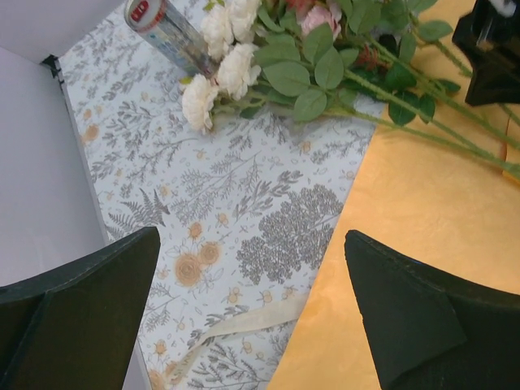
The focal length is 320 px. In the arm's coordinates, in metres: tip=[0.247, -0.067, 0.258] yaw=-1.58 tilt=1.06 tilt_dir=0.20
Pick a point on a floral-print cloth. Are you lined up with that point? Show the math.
Floral-print cloth: pixel (244, 199)
Going straight down, the gripper lands at: (326, 242)
Gap right in the picture ≈ -0.106 m
Gap up in the picture ≈ 0.056 m
Picture right, in the arm's axes = (cos(yaw), sin(yaw)) = (cos(-1.58), sin(-1.58)) = (-0.009, -1.000)
Picture up, in the arm's axes = (-sin(yaw), cos(yaw)) = (1.000, -0.009)
Move = gap right * picture right + gap up * picture up = -0.106 * (-0.009, -1.000) + 0.056 * (1.000, -0.009) = (0.057, 0.105) m
Target = tip + move = (0.247, -0.067) + (0.057, 0.105) = (0.304, 0.038) m
Distance to move = sqrt(0.057^2 + 0.105^2) = 0.119 m
Lined up (within 0.02 m)? 0.119 >= 0.02, so no
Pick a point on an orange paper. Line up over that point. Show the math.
Orange paper: pixel (444, 209)
Going straight down, the gripper lands at: (326, 242)
Gap right in the picture ≈ 0.125 m
Gap up in the picture ≈ 0.034 m
Picture right, in the arm's axes = (cos(yaw), sin(yaw)) = (cos(-1.58), sin(-1.58)) = (-0.009, -1.000)
Picture up, in the arm's axes = (-sin(yaw), cos(yaw)) = (1.000, -0.009)
Move = gap right * picture right + gap up * picture up = 0.125 * (-0.009, -1.000) + 0.034 * (1.000, -0.009) = (0.033, -0.125) m
Target = tip + move = (0.247, -0.067) + (0.033, -0.125) = (0.280, -0.192) m
Distance to move = sqrt(0.033^2 + (-0.125)^2) = 0.129 m
Lined up before the move (within 0.02 m)? 0.129 >= 0.02, so no
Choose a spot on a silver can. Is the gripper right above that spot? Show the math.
Silver can: pixel (154, 19)
Going straight down, the gripper lands at: (326, 242)
Gap right in the picture ≈ -0.160 m
Gap up in the picture ≈ 0.239 m
Picture right, in the arm's axes = (cos(yaw), sin(yaw)) = (cos(-1.58), sin(-1.58)) = (-0.009, -1.000)
Picture up, in the arm's axes = (-sin(yaw), cos(yaw)) = (1.000, -0.009)
Move = gap right * picture right + gap up * picture up = -0.160 * (-0.009, -1.000) + 0.239 * (1.000, -0.009) = (0.240, 0.158) m
Target = tip + move = (0.247, -0.067) + (0.240, 0.158) = (0.487, 0.091) m
Distance to move = sqrt(0.240^2 + 0.158^2) = 0.287 m
Lined up (within 0.02 m)? 0.287 >= 0.02, so no
